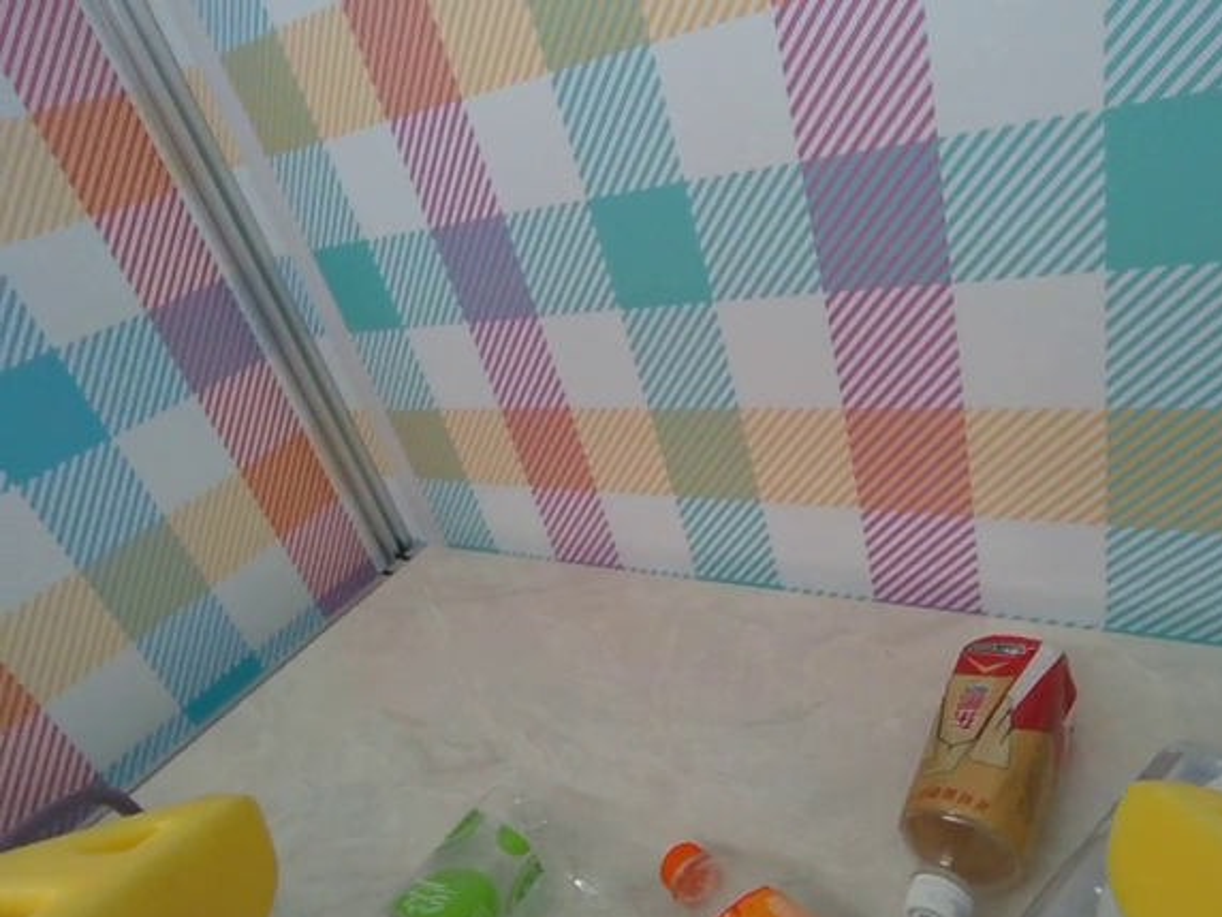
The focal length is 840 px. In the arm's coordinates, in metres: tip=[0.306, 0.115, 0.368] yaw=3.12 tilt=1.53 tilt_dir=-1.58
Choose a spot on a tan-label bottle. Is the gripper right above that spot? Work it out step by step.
Tan-label bottle: at (979, 791)
Going straight down, the gripper lands: below the picture
Error right in the picture: about 0.090 m
Error up in the picture: about 0.246 m
Picture right, in the arm's axes = (cos(yaw), sin(yaw)) = (cos(3.12), sin(3.12)) = (-1.000, 0.022)
Picture up, in the arm's axes = (-sin(yaw), cos(yaw)) = (-0.022, -1.000)
Move = error right * picture right + error up * picture up = 0.090 * (-1.000, 0.022) + 0.246 * (-0.022, -1.000) = (-0.095, -0.244) m
Target = tip + move = (0.306, 0.115) + (-0.095, -0.244) = (0.211, -0.129) m
Length of the move = sqrt((-0.095)^2 + (-0.244)^2) = 0.262 m
Lined up (within 0.02 m)? 0.262 >= 0.02, so no
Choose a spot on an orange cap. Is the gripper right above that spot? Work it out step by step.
Orange cap: at (680, 856)
Going straight down, the gripper lands: below the picture
Error right in the picture: about -0.077 m
Error up in the picture: about 0.263 m
Picture right, in the arm's axes = (cos(yaw), sin(yaw)) = (cos(3.12), sin(3.12)) = (-1.000, 0.022)
Picture up, in the arm's axes = (-sin(yaw), cos(yaw)) = (-0.022, -1.000)
Move = error right * picture right + error up * picture up = -0.077 * (-1.000, 0.022) + 0.263 * (-0.022, -1.000) = (0.071, -0.265) m
Target = tip + move = (0.306, 0.115) + (0.071, -0.265) = (0.377, -0.150) m
Length of the move = sqrt(0.071^2 + (-0.265)^2) = 0.274 m
Lined up (within 0.02 m)? 0.274 >= 0.02, so no
